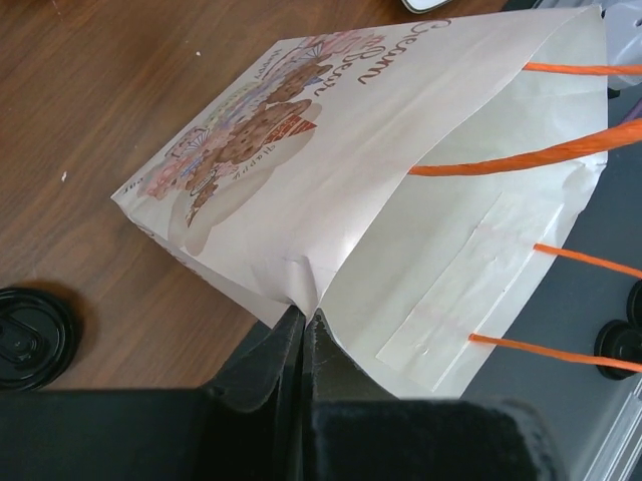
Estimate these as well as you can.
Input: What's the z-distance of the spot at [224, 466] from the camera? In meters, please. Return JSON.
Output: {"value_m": 0.043}
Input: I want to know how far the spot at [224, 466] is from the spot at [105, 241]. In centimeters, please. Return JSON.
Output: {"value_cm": 38.0}
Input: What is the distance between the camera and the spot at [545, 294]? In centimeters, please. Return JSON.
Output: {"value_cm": 53.7}
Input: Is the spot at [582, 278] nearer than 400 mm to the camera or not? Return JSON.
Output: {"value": false}
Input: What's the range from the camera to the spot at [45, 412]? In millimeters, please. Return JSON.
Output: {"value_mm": 32}
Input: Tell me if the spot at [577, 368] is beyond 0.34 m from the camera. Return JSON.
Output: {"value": true}
